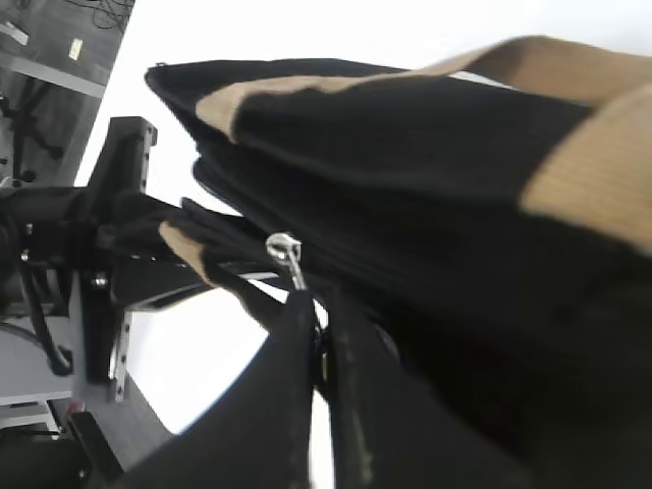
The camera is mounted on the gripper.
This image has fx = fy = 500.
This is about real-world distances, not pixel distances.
> what is distance between the point at x=67, y=245 and the point at x=390, y=368
Roughly is fine.
approximately 20 cm
> what is distance between the point at x=360, y=58 and the point at x=393, y=47
Roughly is fine.
approximately 3 cm
> what is distance between the point at x=419, y=44 and the point at x=72, y=232
Roughly is fine.
approximately 22 cm
